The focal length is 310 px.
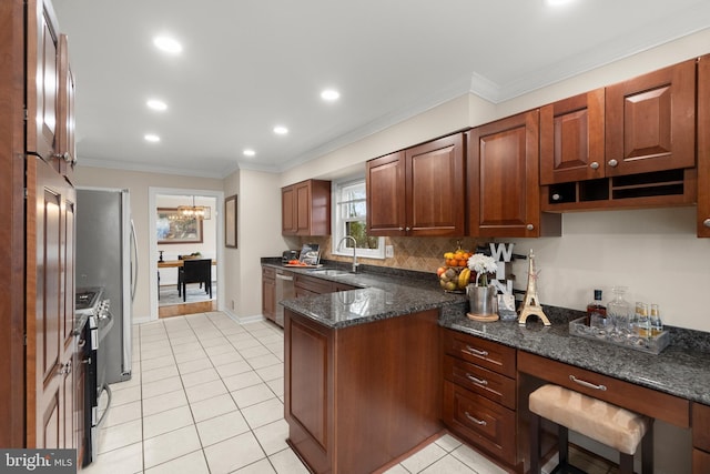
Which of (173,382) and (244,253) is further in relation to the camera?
(244,253)

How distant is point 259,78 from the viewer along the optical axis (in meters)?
2.33

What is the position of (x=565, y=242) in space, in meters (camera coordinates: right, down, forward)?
(1.47, 0.04, 2.15)

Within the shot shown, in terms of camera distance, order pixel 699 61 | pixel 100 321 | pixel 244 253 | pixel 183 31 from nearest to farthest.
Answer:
1. pixel 699 61
2. pixel 183 31
3. pixel 100 321
4. pixel 244 253

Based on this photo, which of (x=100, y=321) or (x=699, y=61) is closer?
(x=699, y=61)

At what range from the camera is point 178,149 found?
419 cm

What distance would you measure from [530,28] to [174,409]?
12.1ft

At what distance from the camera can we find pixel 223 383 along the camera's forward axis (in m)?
2.95

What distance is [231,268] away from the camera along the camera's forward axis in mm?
5355

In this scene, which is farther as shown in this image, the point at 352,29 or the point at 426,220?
the point at 426,220

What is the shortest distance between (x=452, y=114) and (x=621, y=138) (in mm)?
1126

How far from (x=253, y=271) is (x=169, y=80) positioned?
320cm

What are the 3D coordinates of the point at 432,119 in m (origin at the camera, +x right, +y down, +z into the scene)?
(0.65, -1.00, 2.60)

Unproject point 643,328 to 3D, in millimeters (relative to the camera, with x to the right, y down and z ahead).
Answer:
(1578, 497, 1678)

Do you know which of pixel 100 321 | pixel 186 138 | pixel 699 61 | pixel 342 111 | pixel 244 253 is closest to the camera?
pixel 699 61

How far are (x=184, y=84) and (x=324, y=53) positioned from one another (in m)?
1.21

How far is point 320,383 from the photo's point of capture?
174 centimetres

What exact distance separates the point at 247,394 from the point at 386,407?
1.49m

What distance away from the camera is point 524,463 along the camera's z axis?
176cm

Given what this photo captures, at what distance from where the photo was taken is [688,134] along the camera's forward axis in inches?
56.4

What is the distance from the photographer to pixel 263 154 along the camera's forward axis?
4.53 meters

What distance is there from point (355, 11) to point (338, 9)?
0.09 m

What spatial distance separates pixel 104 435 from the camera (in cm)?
217
